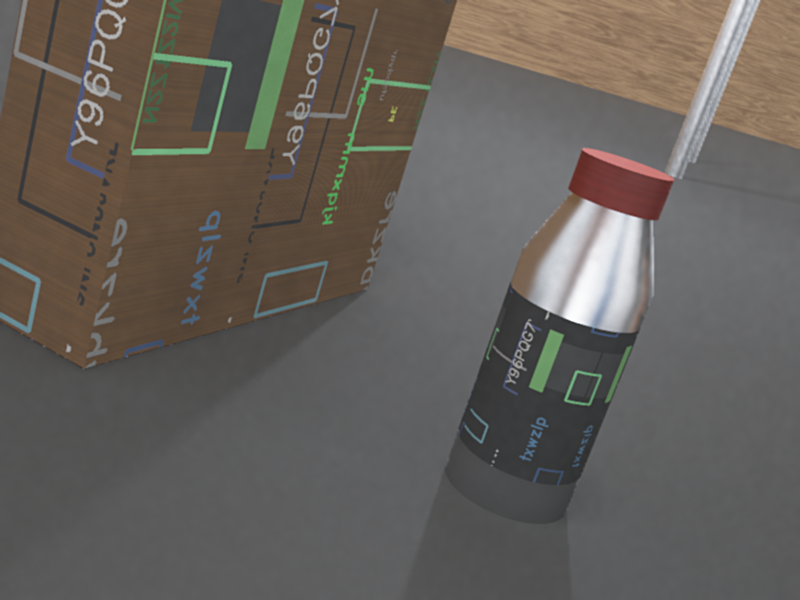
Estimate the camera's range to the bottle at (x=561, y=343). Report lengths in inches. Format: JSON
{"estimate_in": 12.0}
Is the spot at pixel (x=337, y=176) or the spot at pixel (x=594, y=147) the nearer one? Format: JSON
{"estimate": "spot at pixel (x=337, y=176)"}
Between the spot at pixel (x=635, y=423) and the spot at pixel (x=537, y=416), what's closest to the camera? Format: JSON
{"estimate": "spot at pixel (x=537, y=416)"}
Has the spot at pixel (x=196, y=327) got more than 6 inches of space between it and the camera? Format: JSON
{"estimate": true}
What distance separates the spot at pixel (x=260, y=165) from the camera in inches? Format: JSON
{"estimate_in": 14.7}
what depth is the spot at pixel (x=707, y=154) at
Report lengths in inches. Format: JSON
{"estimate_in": 86.3}
